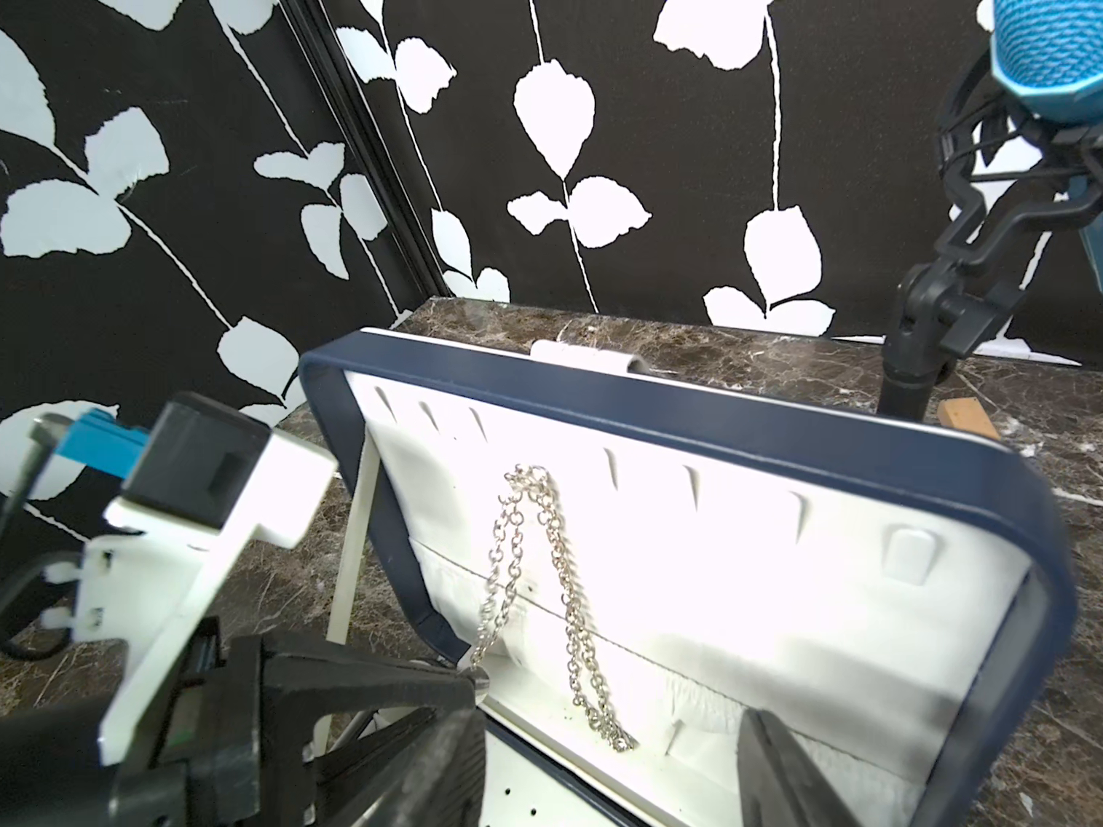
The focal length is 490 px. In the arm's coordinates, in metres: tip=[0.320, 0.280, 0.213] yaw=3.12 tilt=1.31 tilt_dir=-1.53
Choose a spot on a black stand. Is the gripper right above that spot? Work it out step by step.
Black stand: at (914, 338)
Going straight down, the gripper lands: below the image
Gap right in the image ~ 0.113 m
Gap up in the image ~ 0.124 m
Image right, in the arm's axes = (cos(yaw), sin(yaw)) = (cos(3.12), sin(3.12)) = (-1.000, 0.022)
Image up, in the arm's axes = (-sin(yaw), cos(yaw)) = (-0.022, -1.000)
Move = gap right * image right + gap up * image up = 0.113 * (-1.000, 0.022) + 0.124 * (-0.022, -1.000) = (-0.116, -0.122) m
Goal = tip + move = (0.320, 0.280) + (-0.116, -0.122) = (0.204, 0.158) m
Length of the move = sqrt((-0.116)**2 + (-0.122)**2) = 0.168 m
Lined up (within 0.02 m)? 0.168 >= 0.02, so no
